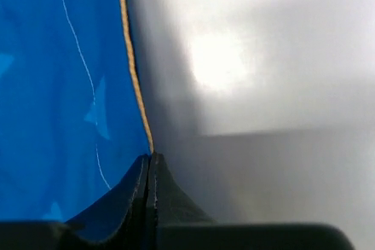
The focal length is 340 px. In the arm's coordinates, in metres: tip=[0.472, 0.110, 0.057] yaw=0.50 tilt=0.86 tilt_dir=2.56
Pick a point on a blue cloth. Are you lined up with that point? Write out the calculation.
Blue cloth: at (17, 65)
Where the gripper would land if it went straight down: (176, 150)
Error right in the image ~ -0.101 m
Error up in the image ~ 0.045 m
Image right, in the arm's axes = (cos(yaw), sin(yaw)) = (cos(0.50), sin(0.50)) = (0.878, 0.479)
Image up, in the arm's axes = (-sin(yaw), cos(yaw)) = (-0.479, 0.878)
Move = error right * image right + error up * image up = -0.101 * (0.878, 0.479) + 0.045 * (-0.479, 0.878) = (-0.110, -0.009) m
Target = tip + move = (0.472, 0.110) + (-0.110, -0.009) = (0.362, 0.101) m
Distance to move = sqrt((-0.110)**2 + (-0.009)**2) = 0.110 m
Lined up (within 0.02 m)? 0.110 >= 0.02, so no
